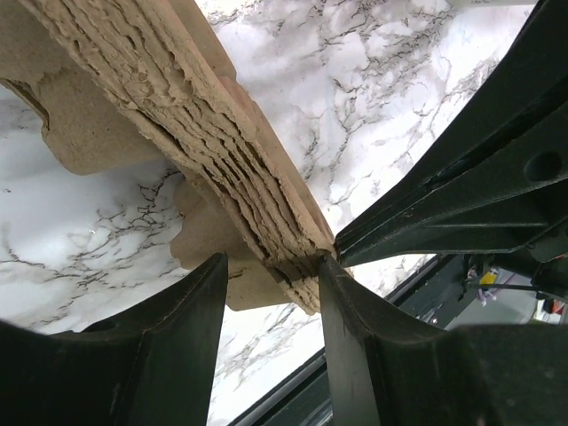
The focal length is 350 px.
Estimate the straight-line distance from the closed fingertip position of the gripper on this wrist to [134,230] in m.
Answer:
0.093

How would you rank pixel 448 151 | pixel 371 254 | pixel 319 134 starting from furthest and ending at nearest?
pixel 319 134 > pixel 371 254 > pixel 448 151

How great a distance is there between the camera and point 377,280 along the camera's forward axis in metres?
0.378

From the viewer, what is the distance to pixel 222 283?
13.7 cm

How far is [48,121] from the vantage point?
13.2 centimetres

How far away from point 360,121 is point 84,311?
238mm

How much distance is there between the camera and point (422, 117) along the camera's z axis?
1.120 feet

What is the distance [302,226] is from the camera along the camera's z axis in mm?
133

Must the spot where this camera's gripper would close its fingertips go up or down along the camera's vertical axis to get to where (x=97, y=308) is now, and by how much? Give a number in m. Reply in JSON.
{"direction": "down", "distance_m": 0.033}

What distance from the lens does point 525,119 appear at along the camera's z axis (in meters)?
0.104

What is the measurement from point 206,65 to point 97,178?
10.9 cm

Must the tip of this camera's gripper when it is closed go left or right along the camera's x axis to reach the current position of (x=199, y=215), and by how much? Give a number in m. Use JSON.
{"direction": "left", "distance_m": 0.034}

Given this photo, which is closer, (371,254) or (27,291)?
(371,254)

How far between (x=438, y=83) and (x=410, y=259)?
195 mm

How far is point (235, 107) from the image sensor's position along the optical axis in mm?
109

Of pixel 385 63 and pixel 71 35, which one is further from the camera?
pixel 385 63

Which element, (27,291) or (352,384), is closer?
(352,384)

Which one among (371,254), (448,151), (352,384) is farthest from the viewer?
(371,254)

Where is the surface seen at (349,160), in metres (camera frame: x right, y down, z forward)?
(0.053, -0.048, 0.292)

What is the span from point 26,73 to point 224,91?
81 millimetres

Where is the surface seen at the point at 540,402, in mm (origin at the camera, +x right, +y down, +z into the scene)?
(22, 16, 29)

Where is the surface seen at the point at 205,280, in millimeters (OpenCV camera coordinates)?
(-26, 20, 110)

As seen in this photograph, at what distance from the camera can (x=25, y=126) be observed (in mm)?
152

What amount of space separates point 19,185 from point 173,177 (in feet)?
0.236

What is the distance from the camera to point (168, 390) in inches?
2.97

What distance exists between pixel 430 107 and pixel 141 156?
0.981 feet

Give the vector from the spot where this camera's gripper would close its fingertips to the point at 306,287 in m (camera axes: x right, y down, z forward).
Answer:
(0.015, 0.013, 0.005)
